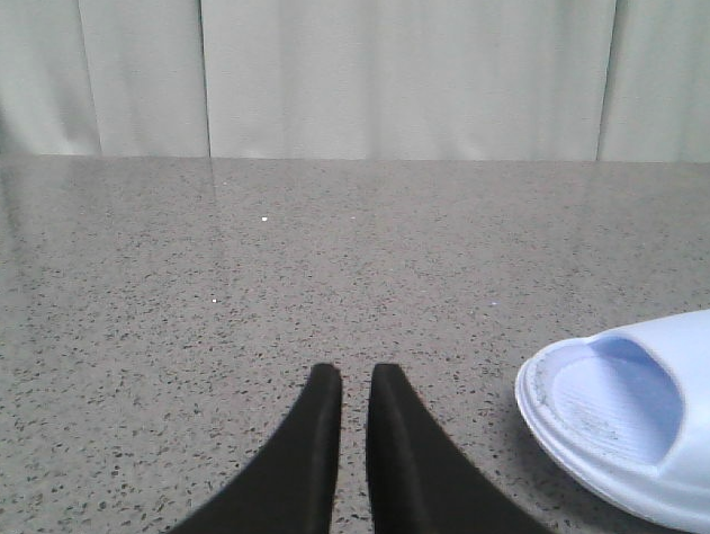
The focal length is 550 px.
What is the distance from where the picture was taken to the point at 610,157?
2.060 feet

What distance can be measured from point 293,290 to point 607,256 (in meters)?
0.220

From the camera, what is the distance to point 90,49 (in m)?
0.565

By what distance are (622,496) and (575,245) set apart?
0.254 metres

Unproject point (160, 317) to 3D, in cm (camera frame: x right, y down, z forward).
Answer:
(-10.9, 2.8, 31.3)

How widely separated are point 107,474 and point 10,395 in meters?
0.076

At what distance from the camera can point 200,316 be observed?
31.4cm

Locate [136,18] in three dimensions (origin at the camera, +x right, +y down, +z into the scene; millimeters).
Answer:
(-218, -248, 552)

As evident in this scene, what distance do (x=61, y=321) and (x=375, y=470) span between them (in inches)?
10.48

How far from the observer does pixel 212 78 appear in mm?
578

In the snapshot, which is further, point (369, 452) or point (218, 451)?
point (218, 451)

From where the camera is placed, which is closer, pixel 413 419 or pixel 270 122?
pixel 413 419

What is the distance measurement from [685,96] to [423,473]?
665 mm

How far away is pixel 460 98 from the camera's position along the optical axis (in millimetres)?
606

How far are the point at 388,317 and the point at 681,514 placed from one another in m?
0.166

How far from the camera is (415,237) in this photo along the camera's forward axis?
1.370 feet

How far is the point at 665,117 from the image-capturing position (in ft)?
1.997

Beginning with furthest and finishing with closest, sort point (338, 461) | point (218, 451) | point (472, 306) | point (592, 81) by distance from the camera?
point (592, 81)
point (472, 306)
point (218, 451)
point (338, 461)

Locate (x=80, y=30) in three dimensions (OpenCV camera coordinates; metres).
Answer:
(-0.277, -0.238, 0.558)

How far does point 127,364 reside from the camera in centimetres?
27.3

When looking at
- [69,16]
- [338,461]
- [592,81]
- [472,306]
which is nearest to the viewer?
[338,461]

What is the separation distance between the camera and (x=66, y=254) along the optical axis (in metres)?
0.387

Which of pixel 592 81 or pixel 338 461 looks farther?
pixel 592 81
